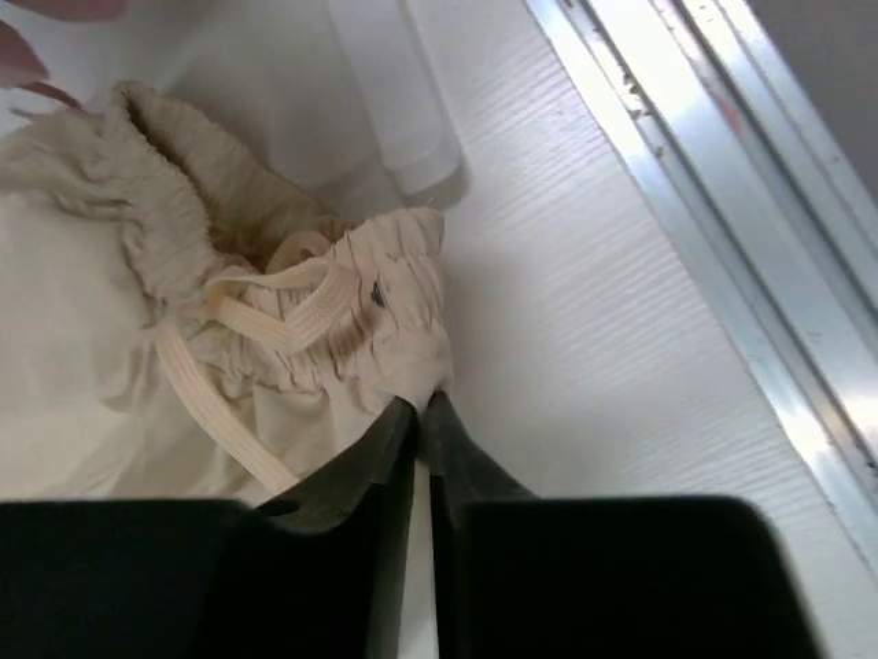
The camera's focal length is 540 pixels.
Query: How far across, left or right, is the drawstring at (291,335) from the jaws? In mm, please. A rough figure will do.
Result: Left by 39 millimetres
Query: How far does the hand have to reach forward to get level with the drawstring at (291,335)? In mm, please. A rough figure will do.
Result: 21 millimetres
